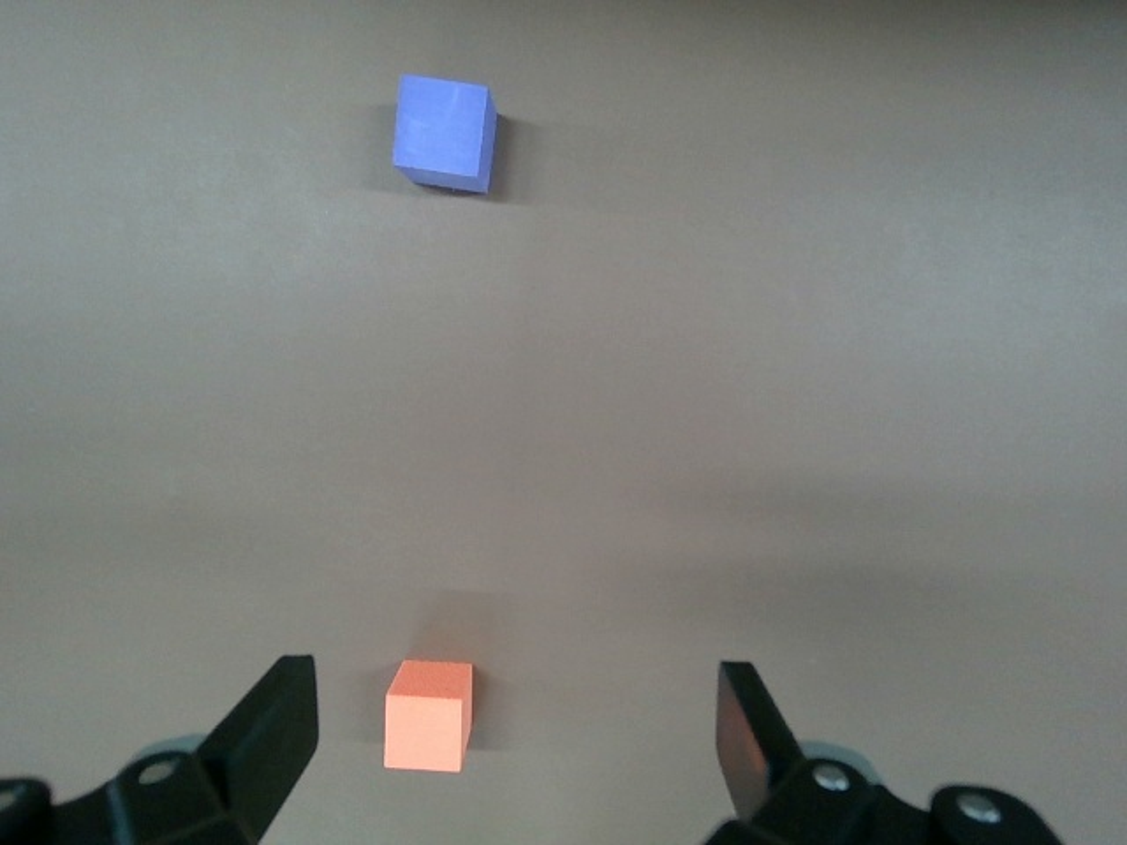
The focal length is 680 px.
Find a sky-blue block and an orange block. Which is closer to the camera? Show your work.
Sky-blue block: at (444, 115), depth ≈ 45.4 cm
Orange block: at (428, 720), depth ≈ 52.9 cm
Depths: 45.4 < 52.9
Answer: sky-blue block
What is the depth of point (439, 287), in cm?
52.9
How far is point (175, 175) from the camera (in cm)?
51.4
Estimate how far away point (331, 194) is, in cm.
51.7
